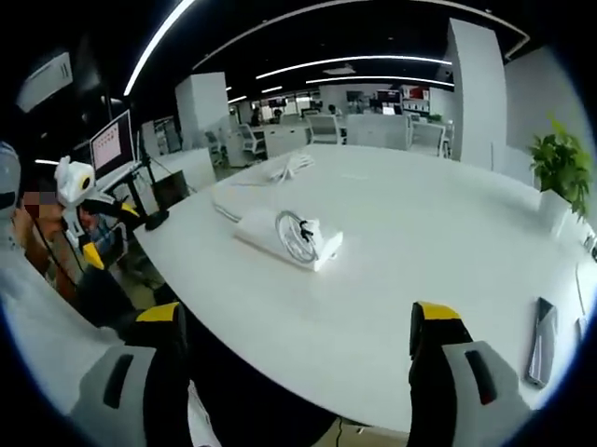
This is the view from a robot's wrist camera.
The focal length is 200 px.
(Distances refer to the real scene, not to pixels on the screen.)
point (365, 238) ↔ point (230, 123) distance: 429.0 cm.
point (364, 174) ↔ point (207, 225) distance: 52.4 cm.
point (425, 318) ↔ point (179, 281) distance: 36.1 cm.
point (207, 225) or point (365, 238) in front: Point (365, 238).
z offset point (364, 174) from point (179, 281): 34.9 cm.
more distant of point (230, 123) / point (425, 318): Point (230, 123).
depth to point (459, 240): 30.0 cm.
